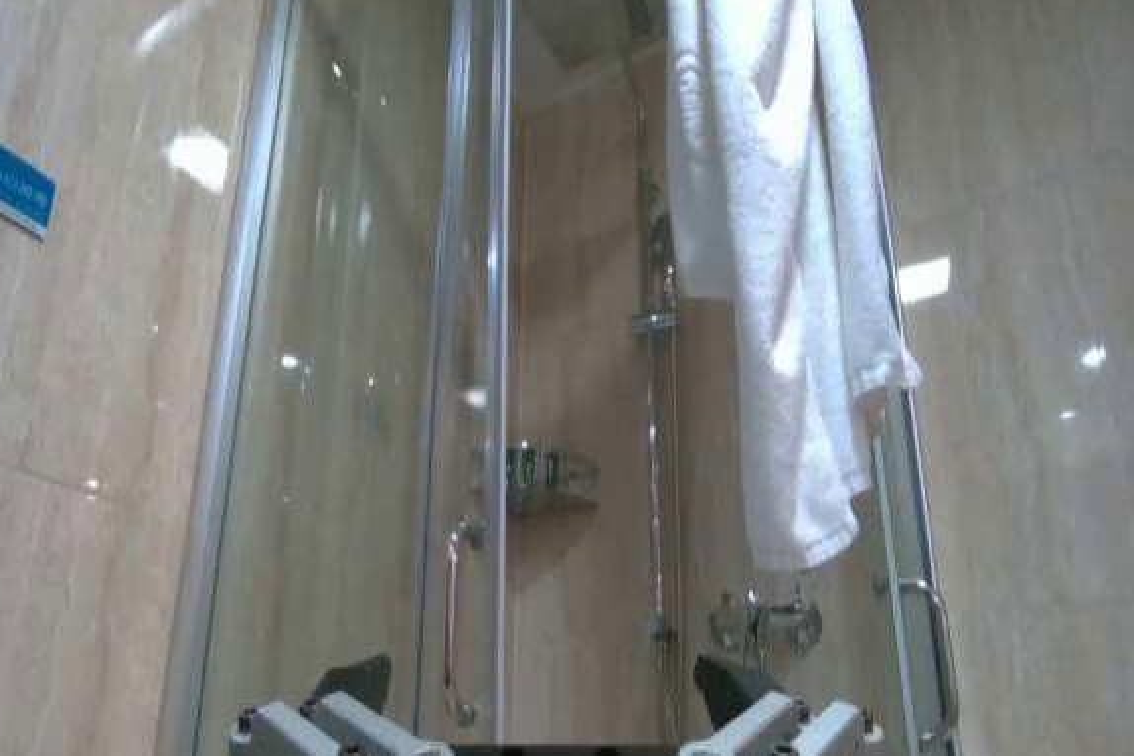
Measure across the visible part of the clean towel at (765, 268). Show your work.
Physical size ≈ 22.6 cm
Endpoints: (683, 283), (881, 249)
Size in pixels = √((881 − 683)² + (283 − 249)²) = 201 px
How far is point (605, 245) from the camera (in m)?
1.709
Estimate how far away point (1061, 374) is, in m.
1.132
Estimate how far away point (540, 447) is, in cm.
168.1
